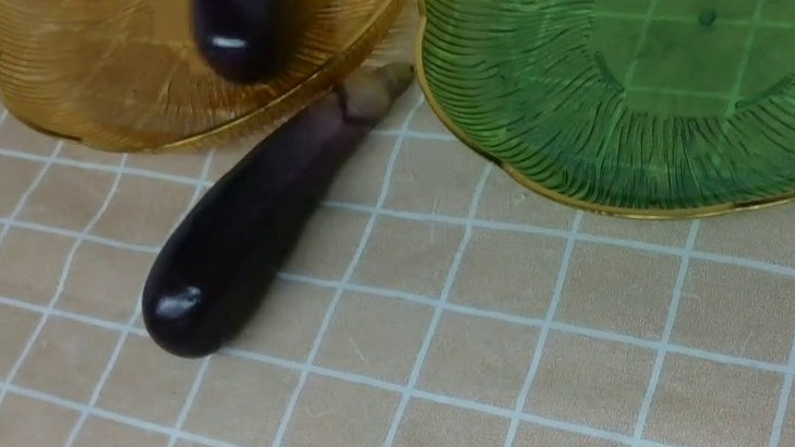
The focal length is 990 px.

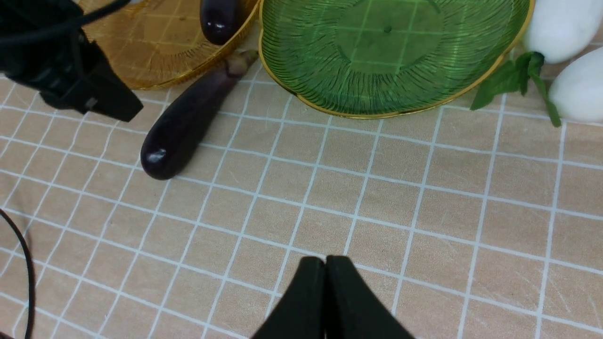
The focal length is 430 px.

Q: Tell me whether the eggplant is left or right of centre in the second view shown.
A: left
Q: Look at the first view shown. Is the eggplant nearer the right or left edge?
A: left
